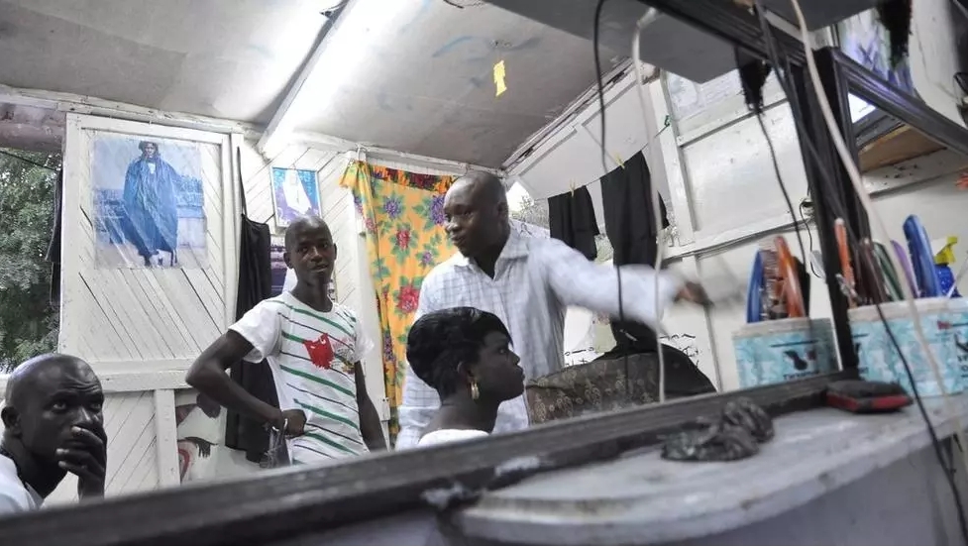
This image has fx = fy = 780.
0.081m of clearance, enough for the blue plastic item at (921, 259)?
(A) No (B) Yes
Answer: B
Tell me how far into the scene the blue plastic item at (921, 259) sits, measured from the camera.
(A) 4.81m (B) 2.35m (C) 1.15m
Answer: C
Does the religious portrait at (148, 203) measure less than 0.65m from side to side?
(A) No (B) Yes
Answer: B
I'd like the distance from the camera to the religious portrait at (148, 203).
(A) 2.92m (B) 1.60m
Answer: A
